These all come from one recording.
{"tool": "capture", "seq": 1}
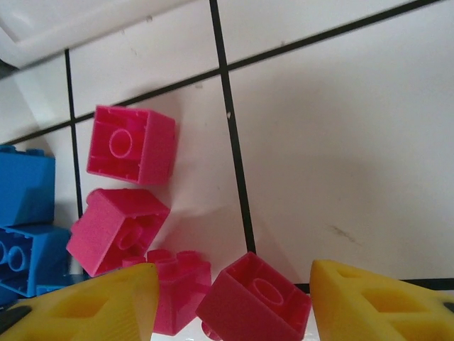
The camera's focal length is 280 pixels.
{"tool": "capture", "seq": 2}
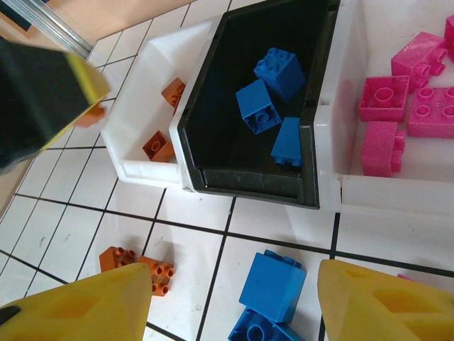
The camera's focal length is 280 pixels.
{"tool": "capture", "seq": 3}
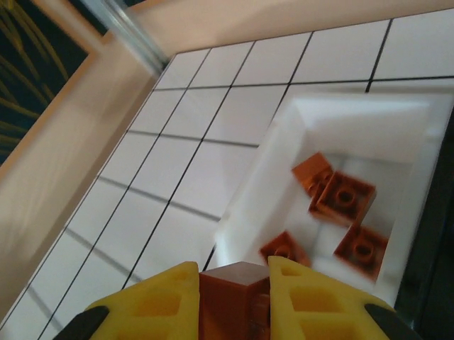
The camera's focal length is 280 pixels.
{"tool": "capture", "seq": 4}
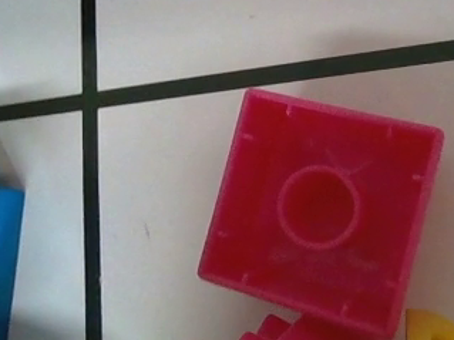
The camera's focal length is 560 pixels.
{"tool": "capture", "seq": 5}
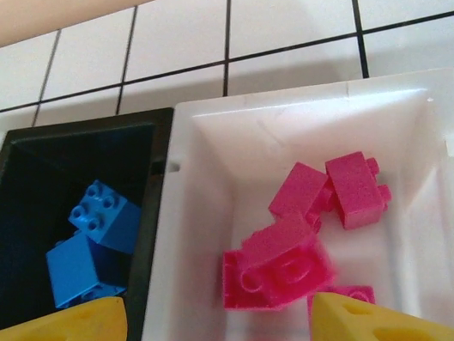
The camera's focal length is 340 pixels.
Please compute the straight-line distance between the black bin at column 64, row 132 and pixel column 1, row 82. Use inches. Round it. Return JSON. {"value_in": 10}
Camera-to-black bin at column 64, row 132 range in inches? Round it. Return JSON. {"value_in": 8}
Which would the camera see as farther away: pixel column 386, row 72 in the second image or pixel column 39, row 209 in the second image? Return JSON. {"value": "pixel column 39, row 209 in the second image"}
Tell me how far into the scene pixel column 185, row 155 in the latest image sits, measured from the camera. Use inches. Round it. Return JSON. {"value_in": 6}
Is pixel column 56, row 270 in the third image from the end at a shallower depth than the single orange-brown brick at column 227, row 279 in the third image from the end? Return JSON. {"value": false}
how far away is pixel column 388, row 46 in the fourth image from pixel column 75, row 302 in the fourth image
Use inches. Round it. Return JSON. {"value_in": 3}
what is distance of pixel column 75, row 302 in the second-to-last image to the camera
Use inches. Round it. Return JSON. {"value_in": 5}
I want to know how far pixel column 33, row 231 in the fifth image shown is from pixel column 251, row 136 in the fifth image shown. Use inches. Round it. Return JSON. {"value_in": 6}
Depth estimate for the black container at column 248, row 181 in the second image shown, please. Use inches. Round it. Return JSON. {"value_in": 9}
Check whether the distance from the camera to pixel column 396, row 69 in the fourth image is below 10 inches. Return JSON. {"value": true}
